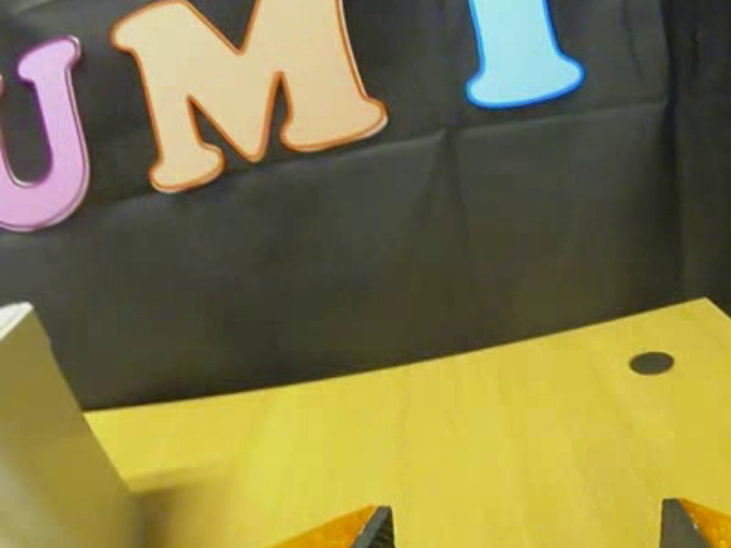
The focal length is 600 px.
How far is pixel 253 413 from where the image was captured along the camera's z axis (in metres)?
0.771

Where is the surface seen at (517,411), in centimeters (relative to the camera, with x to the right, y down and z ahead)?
(16.0, 16.7, 61.7)

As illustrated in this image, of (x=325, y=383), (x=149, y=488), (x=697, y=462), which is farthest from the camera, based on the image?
(x=325, y=383)

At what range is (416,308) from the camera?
864 mm

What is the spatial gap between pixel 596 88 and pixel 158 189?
0.633 m

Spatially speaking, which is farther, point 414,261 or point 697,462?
point 414,261

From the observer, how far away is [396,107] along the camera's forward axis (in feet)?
2.535

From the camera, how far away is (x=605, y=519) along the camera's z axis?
0.422m

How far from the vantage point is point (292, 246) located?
2.792 feet

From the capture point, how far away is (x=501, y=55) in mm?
737

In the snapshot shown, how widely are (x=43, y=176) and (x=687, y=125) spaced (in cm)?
97.5

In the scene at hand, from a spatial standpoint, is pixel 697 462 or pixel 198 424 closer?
pixel 697 462

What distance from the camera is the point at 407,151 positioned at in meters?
0.791

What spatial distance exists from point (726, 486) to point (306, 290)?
2.049ft

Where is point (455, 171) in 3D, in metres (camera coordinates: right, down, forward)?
(0.117, -0.158, 0.794)

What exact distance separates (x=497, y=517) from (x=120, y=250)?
0.697m

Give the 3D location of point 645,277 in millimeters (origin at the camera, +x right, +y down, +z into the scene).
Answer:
(410, 1, 819)

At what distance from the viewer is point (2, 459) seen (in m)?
0.397

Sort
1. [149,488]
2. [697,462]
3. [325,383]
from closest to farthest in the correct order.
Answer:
[697,462], [149,488], [325,383]

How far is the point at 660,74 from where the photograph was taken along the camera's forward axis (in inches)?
28.36

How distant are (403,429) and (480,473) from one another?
0.132 meters

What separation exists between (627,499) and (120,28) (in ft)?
3.009

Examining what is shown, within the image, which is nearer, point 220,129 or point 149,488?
point 149,488
